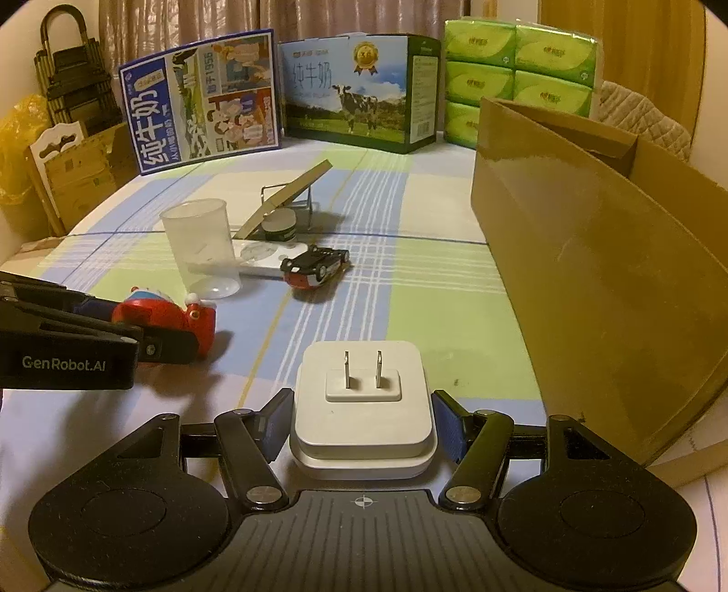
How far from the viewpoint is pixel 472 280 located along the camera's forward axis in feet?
0.85

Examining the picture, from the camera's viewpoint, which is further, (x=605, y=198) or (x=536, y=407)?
(x=536, y=407)

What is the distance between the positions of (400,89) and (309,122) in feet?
0.65

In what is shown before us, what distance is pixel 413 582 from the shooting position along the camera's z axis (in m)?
0.04

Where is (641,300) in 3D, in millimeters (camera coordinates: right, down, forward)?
(96, -5, 88)

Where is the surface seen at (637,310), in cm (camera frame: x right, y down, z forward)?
(9.6, -0.2, 9.1)

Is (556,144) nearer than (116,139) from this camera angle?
Yes

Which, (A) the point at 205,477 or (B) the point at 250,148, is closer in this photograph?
(A) the point at 205,477

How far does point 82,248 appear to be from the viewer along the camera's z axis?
0.33 metres

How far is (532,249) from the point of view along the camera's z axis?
0.19 metres

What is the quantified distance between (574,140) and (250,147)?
49.6 centimetres

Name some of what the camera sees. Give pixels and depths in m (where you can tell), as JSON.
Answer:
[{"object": "wire stand", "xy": [309, 205]}, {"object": "open cardboard box", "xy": [614, 273], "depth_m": 0.105}, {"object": "small dark jar", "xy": [278, 226], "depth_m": 0.280}, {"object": "white plug adapter", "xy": [362, 409], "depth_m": 0.120}]

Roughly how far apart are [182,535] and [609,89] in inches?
32.80

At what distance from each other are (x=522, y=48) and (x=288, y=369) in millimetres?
546

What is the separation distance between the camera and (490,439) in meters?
0.08

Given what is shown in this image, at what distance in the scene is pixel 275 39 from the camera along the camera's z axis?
392 millimetres

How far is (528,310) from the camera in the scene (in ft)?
0.66

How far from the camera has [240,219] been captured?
0.34m
